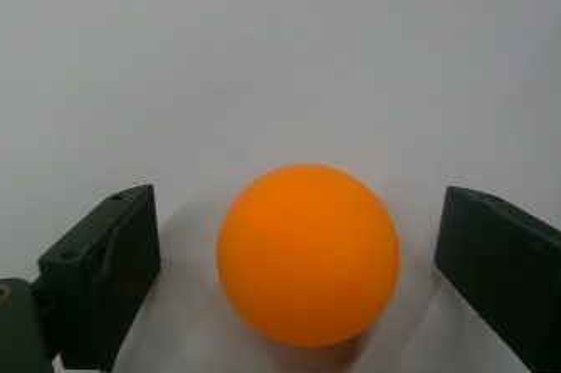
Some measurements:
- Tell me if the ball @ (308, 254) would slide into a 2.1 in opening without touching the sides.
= Yes
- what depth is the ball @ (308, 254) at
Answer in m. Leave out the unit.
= 0.068
